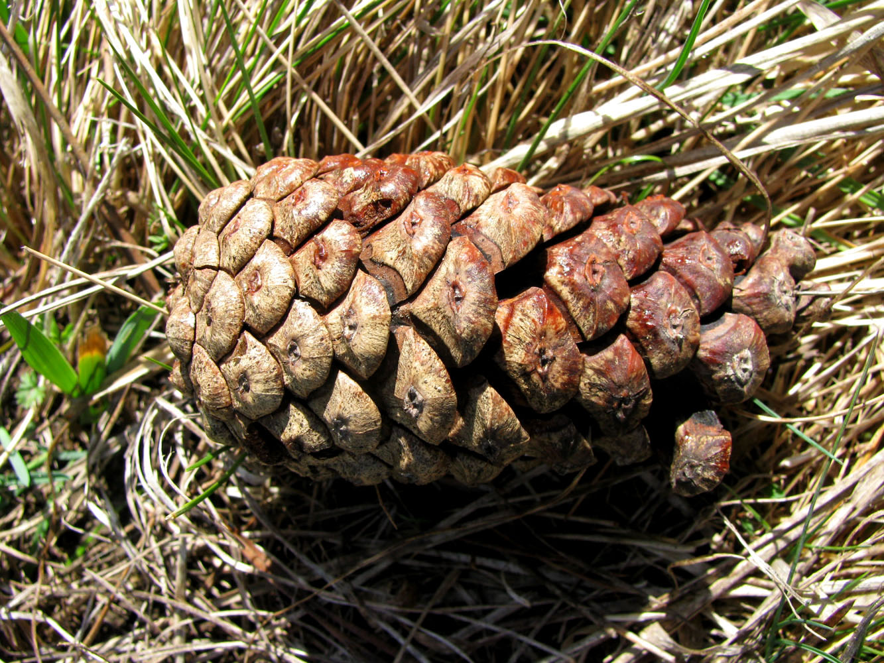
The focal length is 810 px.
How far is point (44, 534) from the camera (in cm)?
18.0
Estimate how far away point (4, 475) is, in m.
0.181
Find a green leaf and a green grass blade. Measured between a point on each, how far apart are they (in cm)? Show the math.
Green leaf: pixel (209, 489), depth ≈ 15.5 cm
Green grass blade: pixel (164, 135), depth ≈ 15.9 cm
Difference across the image ≈ 6.9 cm
Depth difference = 15.9 − 15.5 = 0.4 cm
Distance = √(difference across the image² + depth difference²) = √(6.9² + 0.4²) = 6.9 cm
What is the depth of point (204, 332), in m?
0.133
